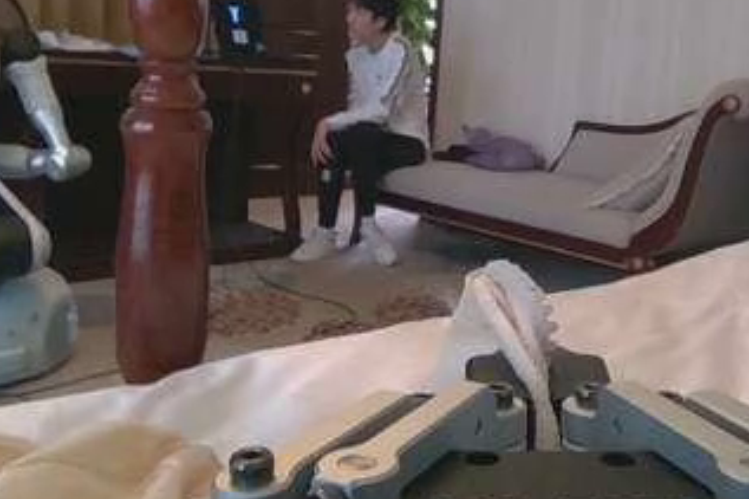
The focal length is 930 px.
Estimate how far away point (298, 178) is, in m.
4.337
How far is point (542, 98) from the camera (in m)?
4.479
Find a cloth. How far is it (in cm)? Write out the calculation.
Position in the image: (386, 81)
Edges: (379, 125), (395, 34)
Size in the image = sqrt((395 - 379)**2 + (125 - 34)**2) = 92 px
True size ~ 40.2 cm
Depth = focal length * true size / size in the image = 930 * 40.2 / 92 = 406.4 cm
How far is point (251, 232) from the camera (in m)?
3.916
